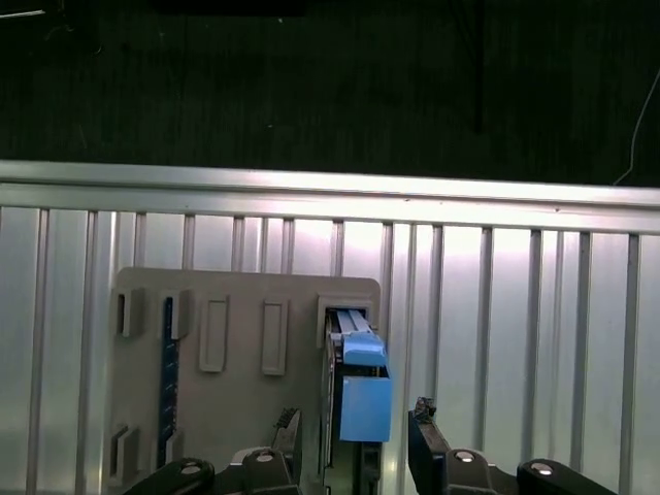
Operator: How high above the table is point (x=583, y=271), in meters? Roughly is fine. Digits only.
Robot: 0.00
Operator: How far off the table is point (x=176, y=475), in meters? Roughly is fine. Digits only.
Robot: 0.23
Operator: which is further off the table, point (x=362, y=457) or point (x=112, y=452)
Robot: point (x=362, y=457)
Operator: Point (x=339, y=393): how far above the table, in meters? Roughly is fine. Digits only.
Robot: 0.16
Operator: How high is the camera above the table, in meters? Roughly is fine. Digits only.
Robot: 0.32
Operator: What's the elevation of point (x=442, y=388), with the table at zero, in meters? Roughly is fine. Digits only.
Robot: 0.00
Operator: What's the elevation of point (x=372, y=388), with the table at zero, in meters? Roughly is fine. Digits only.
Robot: 0.16
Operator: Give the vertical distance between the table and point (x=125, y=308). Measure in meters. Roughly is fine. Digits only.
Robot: 0.03
